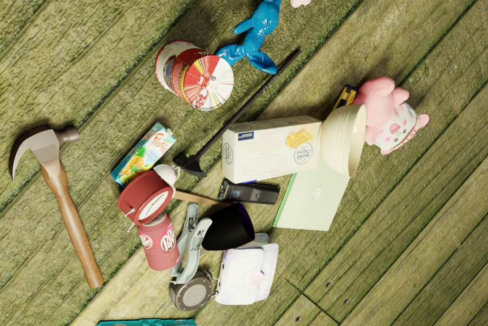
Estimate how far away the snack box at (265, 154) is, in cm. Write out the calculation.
Edges: (221, 155), (319, 143)
Actual span ~ 19.9 cm
Span in the image = sqrt((319 - 221)**2 + (155 - 143)**2) = 99 px
Focal length ~ 480 px
Distance = focal length * actual span / span in the image = 480 * 19.9 / 99 = 96.5 cm
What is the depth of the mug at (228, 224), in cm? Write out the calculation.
Edges: (201, 244), (253, 225)
Actual span ~ 11.3 cm
Span in the image = sqrt((253 - 201)**2 + (244 - 225)**2) = 55 px
Distance = focal length * actual span / span in the image = 480 * 11.3 / 55 = 98.6 cm
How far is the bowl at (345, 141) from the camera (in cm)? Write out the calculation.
Edges: (350, 104), (345, 175)
Actual span ~ 14.6 cm
Span in the image = sqrt((350 - 345)**2 + (175 - 104)**2) = 71 px
Distance = focal length * actual span / span in the image = 480 * 14.6 / 71 = 98.7 cm
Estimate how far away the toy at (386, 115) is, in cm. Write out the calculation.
Edges: (362, 85), (408, 141)
Actual span ~ 16.6 cm
Span in the image = sqrt((408 - 362)**2 + (141 - 85)**2) = 72 px
Distance = focal length * actual span / span in the image = 480 * 16.6 / 72 = 110.7 cm
